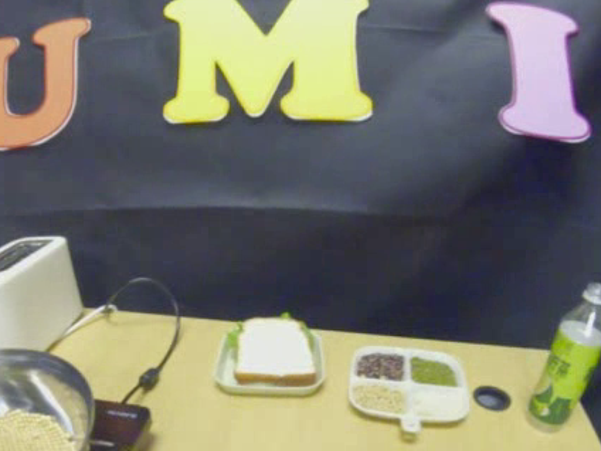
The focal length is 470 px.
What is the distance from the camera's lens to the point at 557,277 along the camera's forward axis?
77.0 cm

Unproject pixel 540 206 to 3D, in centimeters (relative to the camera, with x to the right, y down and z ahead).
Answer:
(43.2, -6.5, 75.3)

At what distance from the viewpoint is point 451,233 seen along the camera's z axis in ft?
2.59

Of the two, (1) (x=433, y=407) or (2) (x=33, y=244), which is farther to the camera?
(2) (x=33, y=244)

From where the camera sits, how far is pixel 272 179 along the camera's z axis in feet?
2.66

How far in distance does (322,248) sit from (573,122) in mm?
551

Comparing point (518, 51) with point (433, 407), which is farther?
point (518, 51)

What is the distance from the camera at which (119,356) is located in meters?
0.63

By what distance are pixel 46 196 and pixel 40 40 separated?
37.8 centimetres

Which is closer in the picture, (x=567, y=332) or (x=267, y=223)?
(x=567, y=332)

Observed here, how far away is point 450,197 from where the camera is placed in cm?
77.8

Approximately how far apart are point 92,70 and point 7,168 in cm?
28.7

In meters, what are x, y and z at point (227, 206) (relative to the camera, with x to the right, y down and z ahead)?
(-0.129, -0.042, 0.819)

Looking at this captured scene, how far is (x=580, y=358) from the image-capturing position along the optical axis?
43.9cm

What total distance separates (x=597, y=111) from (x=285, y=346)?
74.7 cm

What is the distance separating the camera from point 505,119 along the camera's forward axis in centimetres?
73.8

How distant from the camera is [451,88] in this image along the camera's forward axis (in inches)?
29.44
